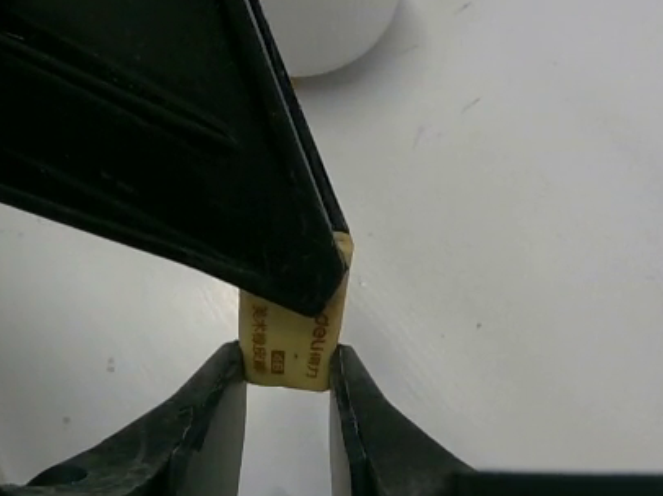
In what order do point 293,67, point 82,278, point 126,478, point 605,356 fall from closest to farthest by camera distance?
point 126,478
point 605,356
point 82,278
point 293,67

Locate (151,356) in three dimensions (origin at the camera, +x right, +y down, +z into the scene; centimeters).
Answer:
(-10.9, 6.6, 38.2)

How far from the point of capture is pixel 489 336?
382mm

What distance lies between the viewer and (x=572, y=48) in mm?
472

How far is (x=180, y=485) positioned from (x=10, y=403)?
34.6cm

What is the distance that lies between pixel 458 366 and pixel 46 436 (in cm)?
24.4

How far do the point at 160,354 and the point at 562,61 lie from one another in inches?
13.53

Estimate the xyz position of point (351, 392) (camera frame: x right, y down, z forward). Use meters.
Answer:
(0.003, 0.025, 0.110)

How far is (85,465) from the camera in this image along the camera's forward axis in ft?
0.255

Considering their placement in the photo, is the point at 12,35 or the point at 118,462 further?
the point at 12,35

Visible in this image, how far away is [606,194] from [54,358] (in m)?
0.364

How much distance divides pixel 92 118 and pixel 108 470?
0.061 metres

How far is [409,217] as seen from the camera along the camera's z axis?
16.40 inches

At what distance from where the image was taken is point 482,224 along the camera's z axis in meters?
0.414

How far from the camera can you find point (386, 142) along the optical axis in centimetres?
44.1

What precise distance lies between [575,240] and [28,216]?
358 millimetres

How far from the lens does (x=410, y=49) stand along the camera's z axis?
0.474 metres

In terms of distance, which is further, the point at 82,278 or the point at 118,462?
the point at 82,278

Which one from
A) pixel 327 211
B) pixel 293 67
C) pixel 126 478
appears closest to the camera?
pixel 126 478

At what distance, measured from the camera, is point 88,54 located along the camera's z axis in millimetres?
106

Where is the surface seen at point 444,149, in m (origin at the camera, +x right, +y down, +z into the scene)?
(0.076, -0.066, 0.438)

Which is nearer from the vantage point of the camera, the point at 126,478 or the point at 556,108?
the point at 126,478

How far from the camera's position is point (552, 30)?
479 mm
